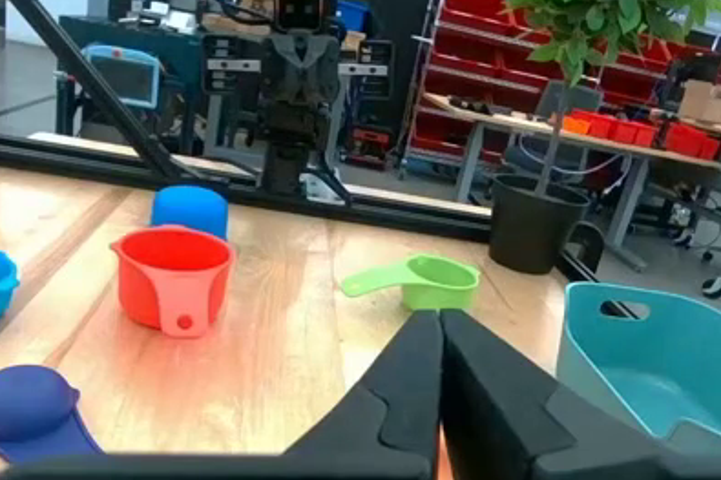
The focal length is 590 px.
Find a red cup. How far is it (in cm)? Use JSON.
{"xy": [161, 247], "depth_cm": 46.5}
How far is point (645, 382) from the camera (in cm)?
49.9
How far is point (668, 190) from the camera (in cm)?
386.3
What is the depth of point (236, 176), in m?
0.779
